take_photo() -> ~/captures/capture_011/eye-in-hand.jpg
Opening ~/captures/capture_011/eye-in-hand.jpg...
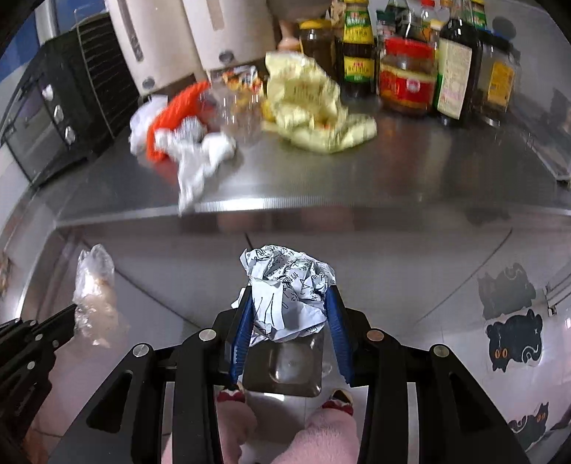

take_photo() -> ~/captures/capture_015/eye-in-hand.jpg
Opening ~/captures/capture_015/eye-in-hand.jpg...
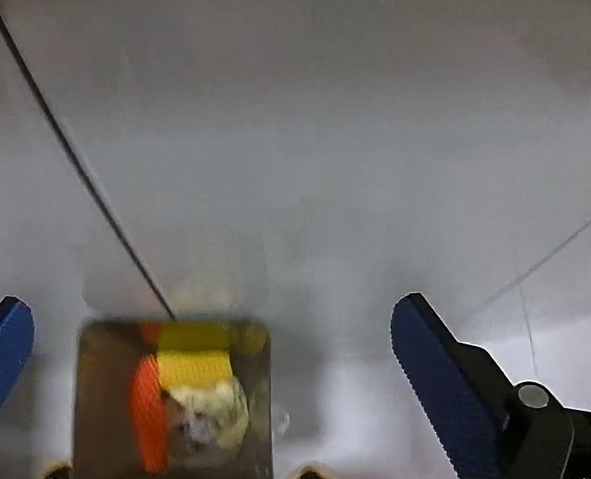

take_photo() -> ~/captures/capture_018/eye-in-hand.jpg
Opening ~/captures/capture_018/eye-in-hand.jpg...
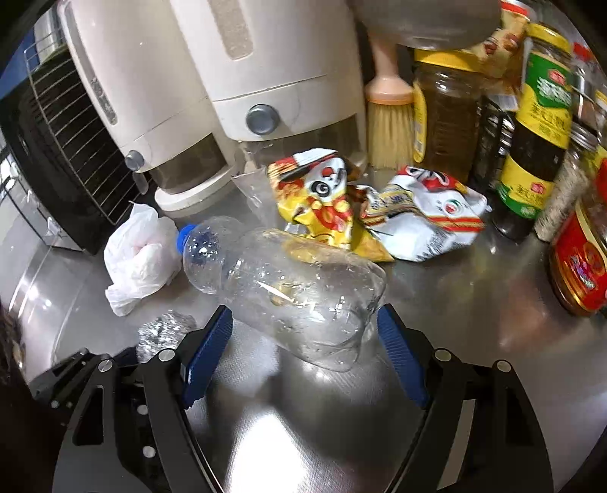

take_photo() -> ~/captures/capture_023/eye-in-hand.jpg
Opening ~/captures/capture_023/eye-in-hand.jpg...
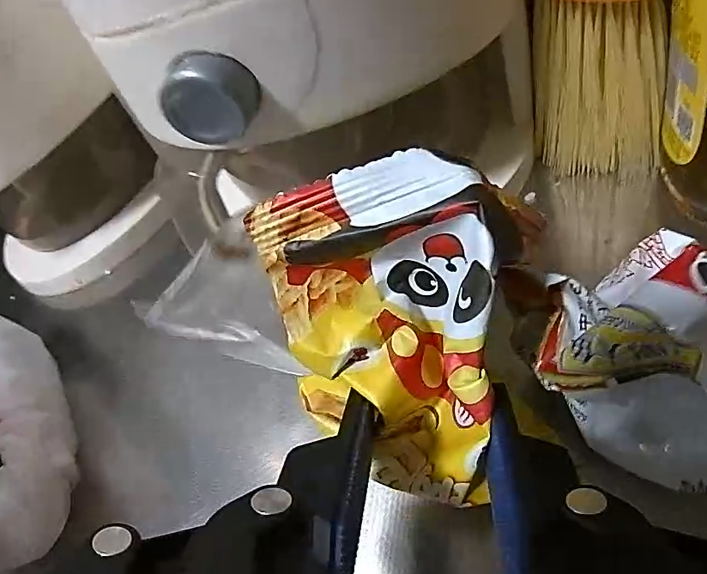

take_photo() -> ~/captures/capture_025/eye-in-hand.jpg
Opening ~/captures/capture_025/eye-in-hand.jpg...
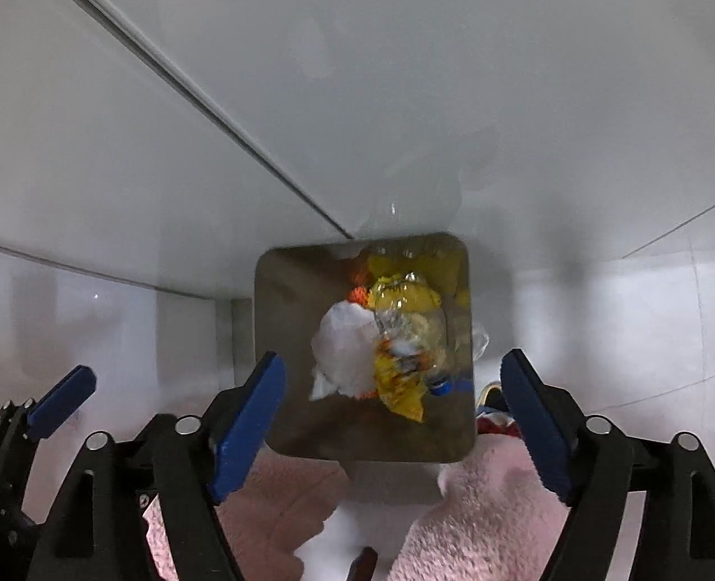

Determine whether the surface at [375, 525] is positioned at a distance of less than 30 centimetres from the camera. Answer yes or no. No
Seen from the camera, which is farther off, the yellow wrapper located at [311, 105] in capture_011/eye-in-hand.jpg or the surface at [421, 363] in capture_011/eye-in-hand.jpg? The yellow wrapper located at [311, 105] in capture_011/eye-in-hand.jpg
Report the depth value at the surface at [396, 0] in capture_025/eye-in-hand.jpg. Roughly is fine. Around 7 centimetres
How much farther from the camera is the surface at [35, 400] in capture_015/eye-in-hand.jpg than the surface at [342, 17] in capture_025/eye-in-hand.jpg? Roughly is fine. 61 centimetres
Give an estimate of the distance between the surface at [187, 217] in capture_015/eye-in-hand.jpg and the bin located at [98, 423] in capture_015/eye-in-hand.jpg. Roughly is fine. Around 29 centimetres
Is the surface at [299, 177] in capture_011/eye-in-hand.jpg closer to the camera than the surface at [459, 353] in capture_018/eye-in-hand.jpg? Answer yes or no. No
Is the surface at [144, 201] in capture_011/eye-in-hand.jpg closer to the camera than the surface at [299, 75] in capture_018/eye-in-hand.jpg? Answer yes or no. No
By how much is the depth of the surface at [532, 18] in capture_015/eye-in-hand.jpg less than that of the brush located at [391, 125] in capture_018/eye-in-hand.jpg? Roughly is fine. 7 centimetres
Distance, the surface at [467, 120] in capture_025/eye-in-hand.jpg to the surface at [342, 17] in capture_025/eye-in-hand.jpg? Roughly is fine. Around 7 centimetres
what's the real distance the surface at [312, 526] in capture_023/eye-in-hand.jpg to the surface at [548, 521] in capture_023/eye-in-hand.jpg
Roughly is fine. Around 4 centimetres
